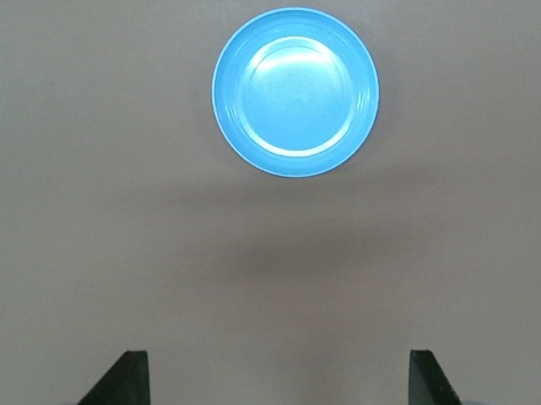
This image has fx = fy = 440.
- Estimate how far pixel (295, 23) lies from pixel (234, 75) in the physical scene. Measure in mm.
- Around 95 millimetres.
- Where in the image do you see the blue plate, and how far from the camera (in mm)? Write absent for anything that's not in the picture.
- (296, 91), 537 millimetres
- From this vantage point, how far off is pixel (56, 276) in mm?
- Around 623 millimetres.
